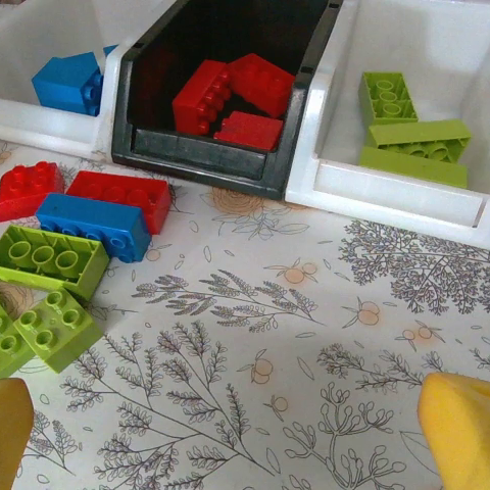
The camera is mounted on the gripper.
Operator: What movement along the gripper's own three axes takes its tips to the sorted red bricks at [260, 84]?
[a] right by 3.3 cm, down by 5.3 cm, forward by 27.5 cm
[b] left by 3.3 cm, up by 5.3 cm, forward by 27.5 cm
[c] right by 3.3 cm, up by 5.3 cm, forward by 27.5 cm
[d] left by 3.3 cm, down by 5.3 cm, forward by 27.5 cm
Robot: c
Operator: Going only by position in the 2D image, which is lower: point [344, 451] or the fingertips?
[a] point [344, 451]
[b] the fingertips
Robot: a
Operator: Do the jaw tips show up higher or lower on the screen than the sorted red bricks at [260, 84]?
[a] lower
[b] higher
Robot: a
